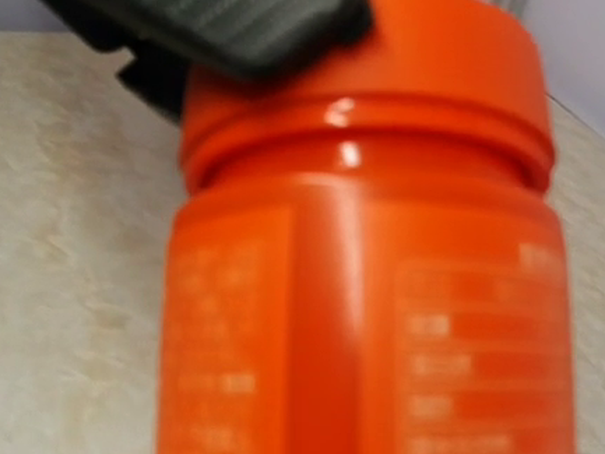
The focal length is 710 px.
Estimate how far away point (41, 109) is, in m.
0.542
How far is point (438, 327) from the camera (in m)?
0.064
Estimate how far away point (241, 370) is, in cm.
6.5
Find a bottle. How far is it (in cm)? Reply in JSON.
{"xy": [368, 302], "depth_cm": 6.4}
